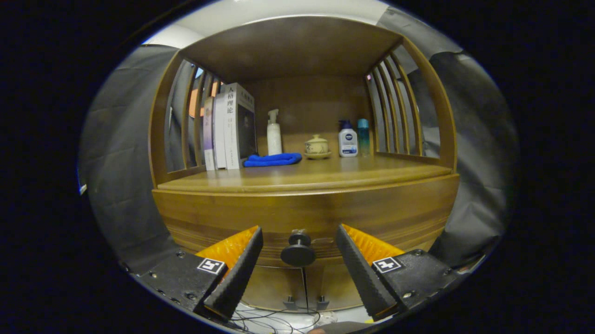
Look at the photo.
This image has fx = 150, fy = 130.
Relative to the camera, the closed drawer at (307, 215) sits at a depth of 6.2 in.
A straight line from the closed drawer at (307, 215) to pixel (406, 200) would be 5.2 in long.
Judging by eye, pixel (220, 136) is 13.4 in from the camera.
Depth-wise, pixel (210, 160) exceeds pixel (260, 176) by 4.4 in.
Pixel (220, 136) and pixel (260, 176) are 8.2 in apart.
